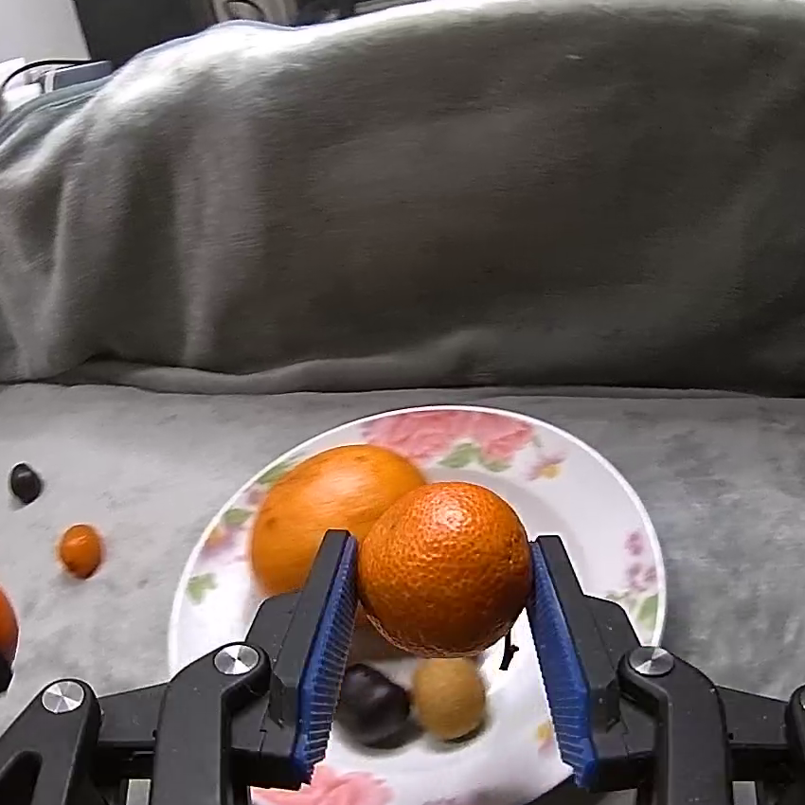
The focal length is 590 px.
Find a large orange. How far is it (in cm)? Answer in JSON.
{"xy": [444, 563], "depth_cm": 10.1}
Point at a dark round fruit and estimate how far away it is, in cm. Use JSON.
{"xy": [371, 707], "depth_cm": 16.6}
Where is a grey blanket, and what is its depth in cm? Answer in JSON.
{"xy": [681, 186], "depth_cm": 21.8}
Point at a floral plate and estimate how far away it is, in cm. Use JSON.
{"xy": [423, 789], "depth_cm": 14.3}
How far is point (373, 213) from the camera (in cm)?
26.2
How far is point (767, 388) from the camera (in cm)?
26.4
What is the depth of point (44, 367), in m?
0.40
